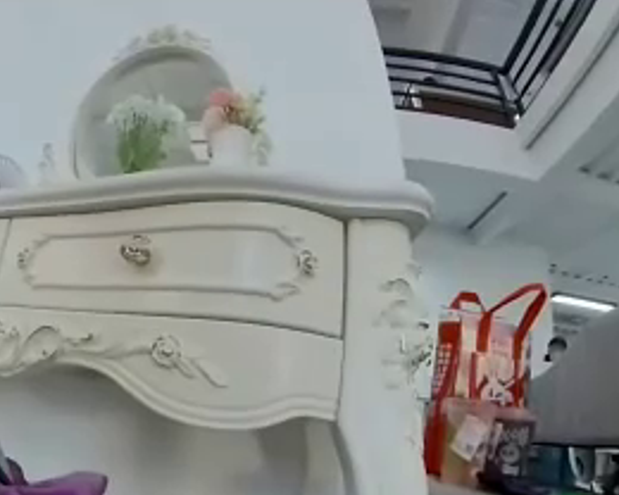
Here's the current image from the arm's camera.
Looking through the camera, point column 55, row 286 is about 33 cm away.
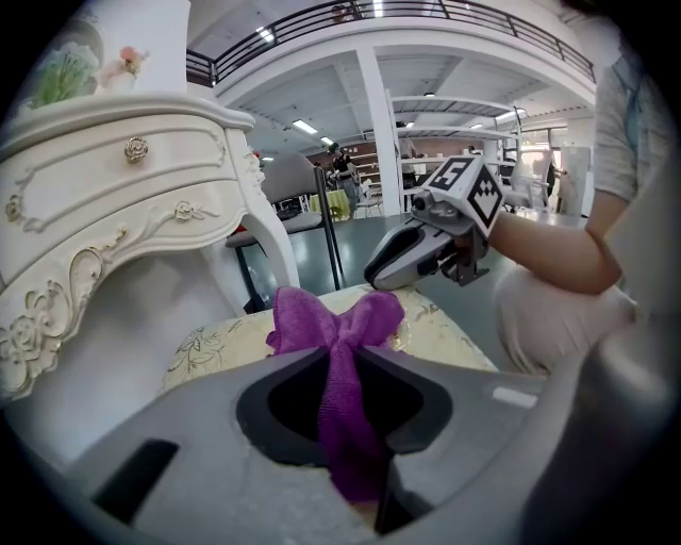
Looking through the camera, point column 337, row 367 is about 9 cm away.
